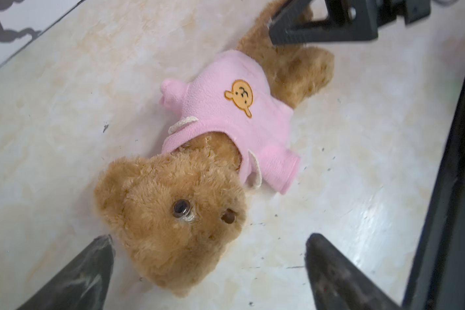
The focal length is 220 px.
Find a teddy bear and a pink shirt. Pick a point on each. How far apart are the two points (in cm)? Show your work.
Teddy bear: at (171, 208), depth ≈ 17.9 cm
Pink shirt: at (228, 106), depth ≈ 22.5 cm
Gap across the image ≈ 9.6 cm
Depth gap = 22.5 − 17.9 = 4.6 cm
Total distance = √(gap across the image² + depth gap²) = √(9.6² + 4.6²) = 10.6 cm
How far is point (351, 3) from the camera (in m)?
0.164
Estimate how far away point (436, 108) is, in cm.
30.5
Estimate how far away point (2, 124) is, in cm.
37.9
